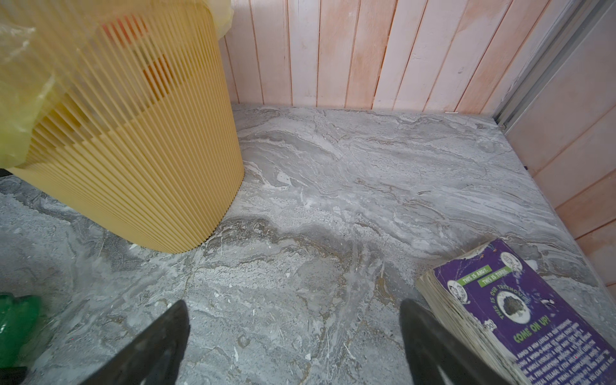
(1) How far into the scene is pixel [319, 14], counting from the camera (mm)? Use a full sentence.
Solution: Seen from the camera, pixel [319, 14] lies at a depth of 426 millimeters.
(2) How far into the scene is pixel [497, 339], counting from the camera (mm)? Use a full sentence.
Solution: Seen from the camera, pixel [497, 339] lies at a depth of 209 millimeters.
(3) How far into the scene is pixel [472, 219], counting from the camera (mm)? Use a full sentence.
Solution: Seen from the camera, pixel [472, 219] lies at a depth of 321 millimeters.
(4) How far into the scene is pixel [516, 320], counting from the camera (mm)? Use a full sentence.
Solution: Seen from the camera, pixel [516, 320] lies at a depth of 221 millimeters.
(5) How far into the scene is pixel [61, 244], counting from the camera (mm)? Use a full sentence.
Solution: Seen from the camera, pixel [61, 244] lies at a depth of 334 millimeters.
(6) How far into the scene is pixel [99, 145], counting from the camera (mm)? Use a full sentence.
Solution: Seen from the camera, pixel [99, 145] lies at a depth of 162 millimeters.
(7) What is the distance between the camera and pixel [301, 132] (mm)? Use a full sentence.
Solution: In this image, the depth of pixel [301, 132] is roughly 465 millimeters.
